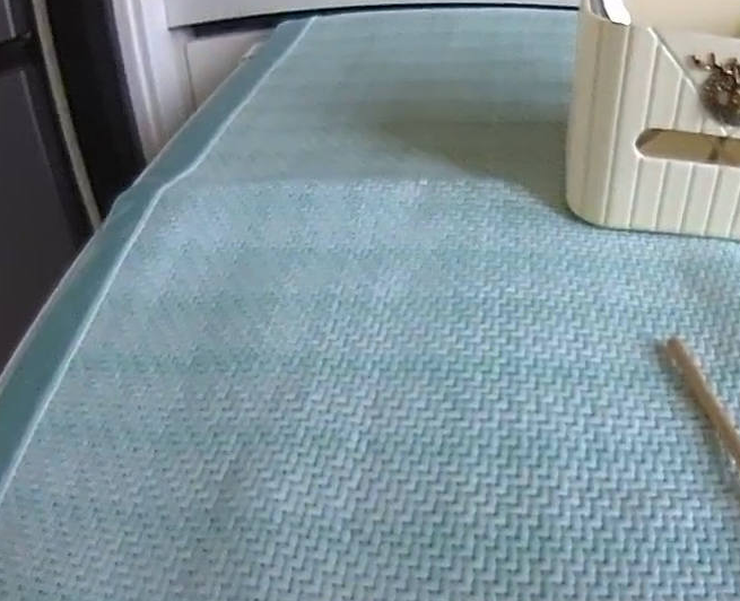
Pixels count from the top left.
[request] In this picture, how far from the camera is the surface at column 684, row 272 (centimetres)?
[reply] 35.4
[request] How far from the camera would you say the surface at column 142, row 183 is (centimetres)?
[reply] 50.3
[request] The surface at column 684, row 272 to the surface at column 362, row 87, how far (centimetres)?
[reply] 35.0
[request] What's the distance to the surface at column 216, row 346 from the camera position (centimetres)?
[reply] 35.1
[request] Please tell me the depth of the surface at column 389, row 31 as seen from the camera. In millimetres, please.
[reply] 728
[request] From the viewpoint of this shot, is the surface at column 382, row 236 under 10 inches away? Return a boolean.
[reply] false
